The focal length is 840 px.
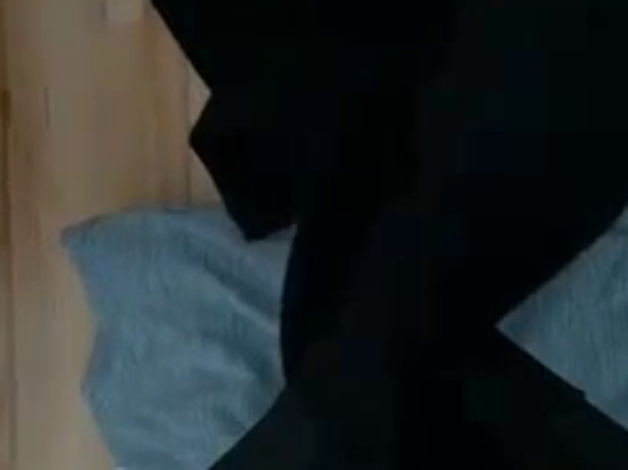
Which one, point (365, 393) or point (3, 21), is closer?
point (365, 393)

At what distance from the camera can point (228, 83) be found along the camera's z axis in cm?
41.5

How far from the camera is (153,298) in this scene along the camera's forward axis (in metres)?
0.398

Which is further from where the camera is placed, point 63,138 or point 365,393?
point 63,138

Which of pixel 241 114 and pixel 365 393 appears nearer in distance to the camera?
pixel 365 393

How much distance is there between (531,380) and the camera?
0.081m

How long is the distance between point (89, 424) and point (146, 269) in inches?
4.61

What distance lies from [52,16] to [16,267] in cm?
14.1

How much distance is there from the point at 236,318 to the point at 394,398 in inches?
12.46

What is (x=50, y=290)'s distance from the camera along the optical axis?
47.0 centimetres

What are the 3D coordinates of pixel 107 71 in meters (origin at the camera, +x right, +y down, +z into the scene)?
(-0.111, -0.089, 0.452)

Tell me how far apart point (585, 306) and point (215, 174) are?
0.599 ft

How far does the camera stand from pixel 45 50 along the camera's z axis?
46.4cm

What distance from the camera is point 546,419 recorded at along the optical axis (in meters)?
0.071

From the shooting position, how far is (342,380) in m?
0.079

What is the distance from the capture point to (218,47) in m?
0.419

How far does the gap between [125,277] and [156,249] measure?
21mm

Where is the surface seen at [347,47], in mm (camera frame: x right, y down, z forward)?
(16, -89, 395)

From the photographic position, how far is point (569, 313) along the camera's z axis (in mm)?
350

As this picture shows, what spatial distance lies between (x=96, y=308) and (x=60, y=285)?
2.38 inches

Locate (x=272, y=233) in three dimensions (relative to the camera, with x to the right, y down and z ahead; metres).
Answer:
(-0.019, -0.001, 0.390)
